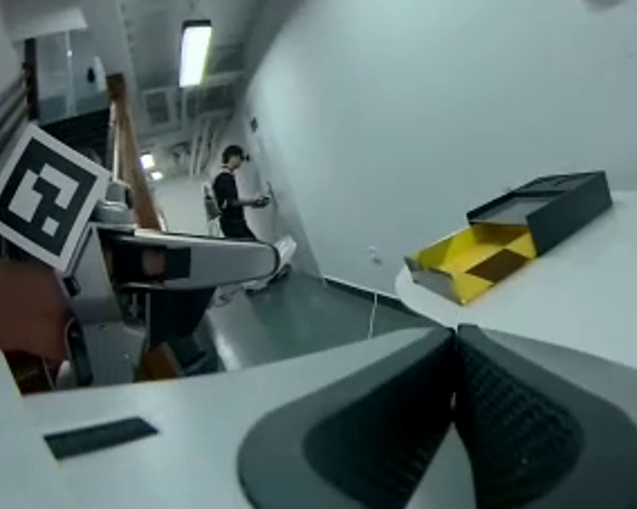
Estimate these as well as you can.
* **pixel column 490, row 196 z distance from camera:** 1.171 metres.
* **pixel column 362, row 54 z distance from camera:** 1.553 metres.
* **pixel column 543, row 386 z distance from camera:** 0.066 metres.
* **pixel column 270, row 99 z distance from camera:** 3.067 metres.
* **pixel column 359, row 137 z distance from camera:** 1.867 metres.
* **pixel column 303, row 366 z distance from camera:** 0.097 metres.
